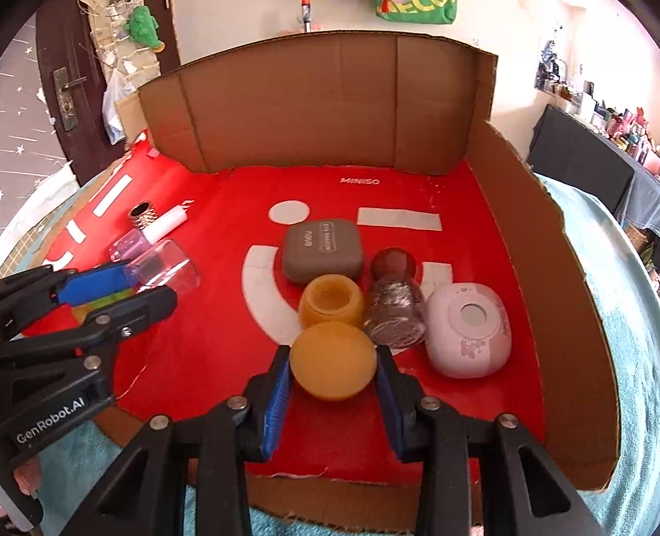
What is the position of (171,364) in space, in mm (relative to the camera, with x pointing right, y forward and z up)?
(-93, 128, -55)

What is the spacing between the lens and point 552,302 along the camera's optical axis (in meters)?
0.086

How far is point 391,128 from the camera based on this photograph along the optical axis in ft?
0.711

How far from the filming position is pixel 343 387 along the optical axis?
0.099 meters

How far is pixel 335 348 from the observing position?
10.9 centimetres

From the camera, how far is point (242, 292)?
160 millimetres

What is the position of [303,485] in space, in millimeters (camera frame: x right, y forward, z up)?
(-10, 77, -83)

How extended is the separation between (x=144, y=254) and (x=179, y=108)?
0.195 m

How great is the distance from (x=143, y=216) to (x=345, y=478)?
0.797ft

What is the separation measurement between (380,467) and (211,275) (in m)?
0.155

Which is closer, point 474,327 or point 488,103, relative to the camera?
point 474,327

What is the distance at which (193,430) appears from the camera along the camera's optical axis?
65mm

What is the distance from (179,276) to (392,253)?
122 mm

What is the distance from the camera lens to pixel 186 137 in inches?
9.72

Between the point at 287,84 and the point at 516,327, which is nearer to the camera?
the point at 516,327

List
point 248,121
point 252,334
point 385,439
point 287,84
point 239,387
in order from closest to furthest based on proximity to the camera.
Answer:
1. point 385,439
2. point 239,387
3. point 252,334
4. point 287,84
5. point 248,121

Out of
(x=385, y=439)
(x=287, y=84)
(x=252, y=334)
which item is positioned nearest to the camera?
(x=385, y=439)

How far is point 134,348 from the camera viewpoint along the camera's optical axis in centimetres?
13.4

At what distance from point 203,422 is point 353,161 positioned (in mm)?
246

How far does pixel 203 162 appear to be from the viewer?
272 mm

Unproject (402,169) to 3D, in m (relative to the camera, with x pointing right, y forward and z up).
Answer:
(0.070, 0.242, 0.096)

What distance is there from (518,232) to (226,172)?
0.279 metres

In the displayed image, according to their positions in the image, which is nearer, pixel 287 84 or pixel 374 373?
pixel 374 373
